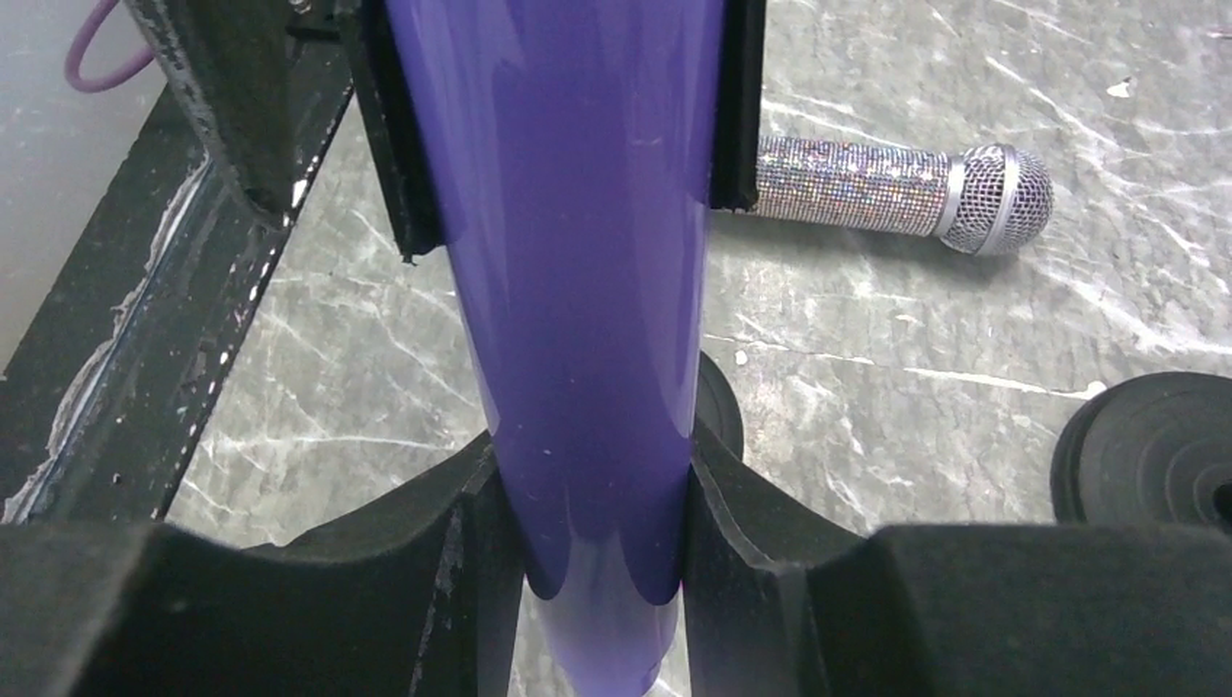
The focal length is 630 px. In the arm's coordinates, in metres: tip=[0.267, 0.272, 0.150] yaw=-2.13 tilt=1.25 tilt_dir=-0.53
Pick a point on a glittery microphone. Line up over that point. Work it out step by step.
Glittery microphone: at (872, 182)
Going straight down, the gripper lands at: (603, 424)
Offset right in the picture: about 0.108 m
Offset up in the picture: about 0.136 m
Picture right, in the arm's axes = (cos(yaw), sin(yaw)) = (cos(-2.13), sin(-2.13)) = (-0.531, -0.848)
Picture up, in the arm's axes = (-sin(yaw), cos(yaw)) = (0.848, -0.531)
Move = offset right * picture right + offset up * picture up = 0.108 * (-0.531, -0.848) + 0.136 * (0.848, -0.531) = (0.058, -0.164) m
Target = tip + move = (0.267, 0.272) + (0.058, -0.164) = (0.325, 0.108) m
Distance to move = sqrt(0.058^2 + (-0.164)^2) = 0.174 m
Lined up to begin with (within 0.02 m)? 0.174 >= 0.02, so no
